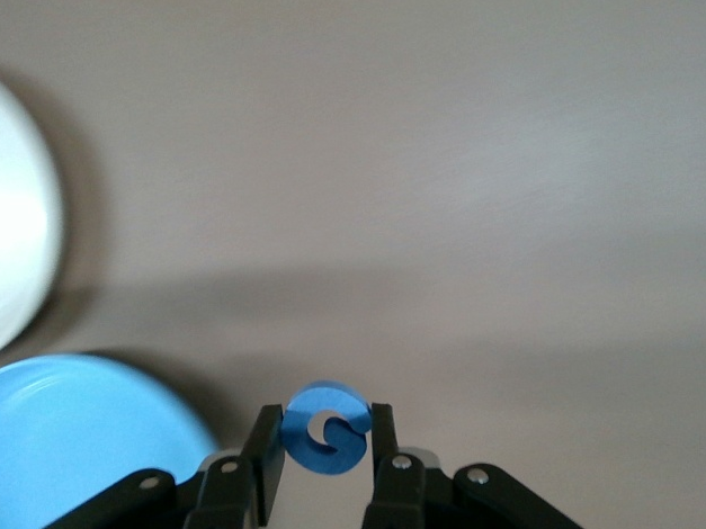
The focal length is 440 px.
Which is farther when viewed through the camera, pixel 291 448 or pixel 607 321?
pixel 607 321

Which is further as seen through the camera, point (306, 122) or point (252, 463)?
point (306, 122)

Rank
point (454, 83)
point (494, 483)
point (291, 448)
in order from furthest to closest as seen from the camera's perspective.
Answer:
point (454, 83), point (291, 448), point (494, 483)

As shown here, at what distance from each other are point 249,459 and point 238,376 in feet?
0.537

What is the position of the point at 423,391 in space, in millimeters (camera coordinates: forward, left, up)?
(269, -44, -79)

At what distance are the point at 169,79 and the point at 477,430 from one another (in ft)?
0.946

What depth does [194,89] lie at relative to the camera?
0.871ft

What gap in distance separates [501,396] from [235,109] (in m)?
0.239

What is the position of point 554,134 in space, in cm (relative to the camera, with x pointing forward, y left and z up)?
(25.3, -11.8, 7.6)

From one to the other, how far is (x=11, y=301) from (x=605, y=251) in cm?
36.3

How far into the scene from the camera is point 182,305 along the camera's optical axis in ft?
0.904

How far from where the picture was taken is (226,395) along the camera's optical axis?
0.278m

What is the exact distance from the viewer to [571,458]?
266mm

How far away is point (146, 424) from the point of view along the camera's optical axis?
10.46 inches

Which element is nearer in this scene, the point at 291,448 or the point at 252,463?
the point at 252,463

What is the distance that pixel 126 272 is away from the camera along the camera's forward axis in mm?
277

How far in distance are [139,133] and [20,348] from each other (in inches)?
6.39

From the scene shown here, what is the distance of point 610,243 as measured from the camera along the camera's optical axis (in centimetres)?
25.5

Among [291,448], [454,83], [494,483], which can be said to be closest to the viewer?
[494,483]

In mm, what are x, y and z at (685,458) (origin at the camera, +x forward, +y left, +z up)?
(261, -202, -118)

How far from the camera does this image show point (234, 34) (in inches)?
10.30

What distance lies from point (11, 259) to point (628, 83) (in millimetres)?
384

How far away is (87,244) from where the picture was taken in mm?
277
